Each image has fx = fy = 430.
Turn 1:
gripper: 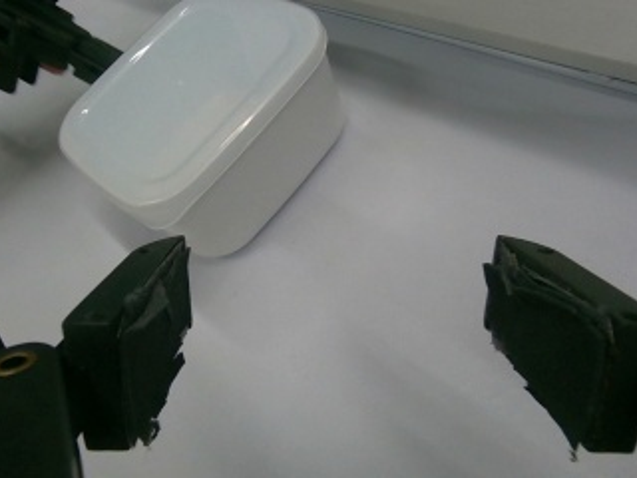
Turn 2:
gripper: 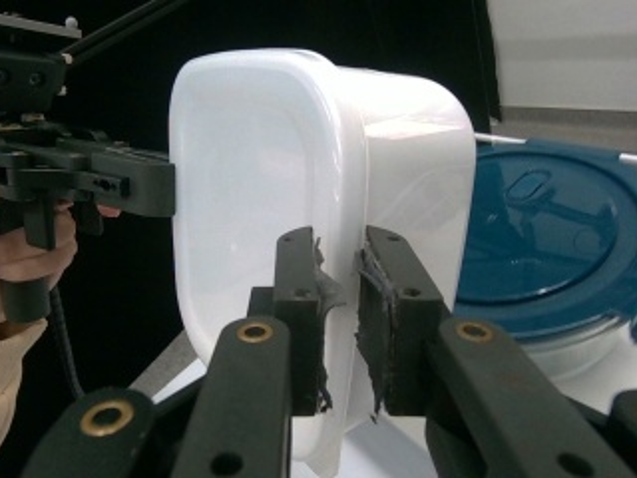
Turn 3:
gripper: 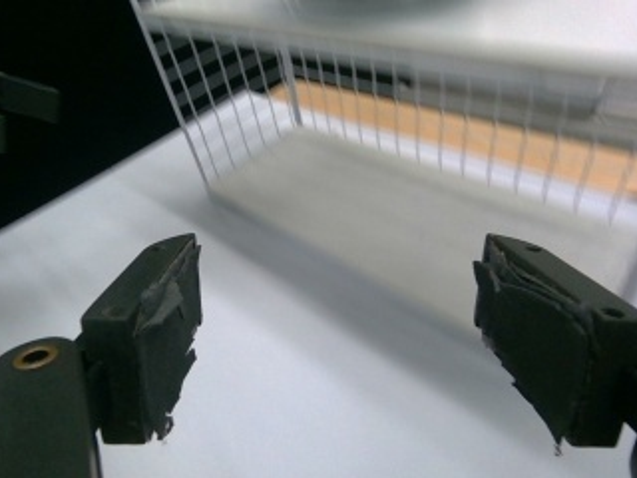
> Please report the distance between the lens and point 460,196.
approximately 400 millimeters
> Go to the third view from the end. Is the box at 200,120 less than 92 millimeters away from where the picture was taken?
no
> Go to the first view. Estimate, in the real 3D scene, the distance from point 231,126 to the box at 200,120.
approximately 19 millimeters
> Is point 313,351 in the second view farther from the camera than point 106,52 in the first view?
no
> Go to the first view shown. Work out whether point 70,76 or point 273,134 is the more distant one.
point 70,76
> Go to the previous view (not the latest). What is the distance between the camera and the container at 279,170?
approximately 134 millimeters
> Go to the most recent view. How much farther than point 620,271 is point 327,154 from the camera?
approximately 177 millimeters
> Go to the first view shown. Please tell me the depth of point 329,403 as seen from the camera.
approximately 180 millimeters
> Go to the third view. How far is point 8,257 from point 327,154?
approximately 377 millimeters
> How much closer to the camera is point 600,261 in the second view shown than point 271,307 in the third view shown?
164 millimeters
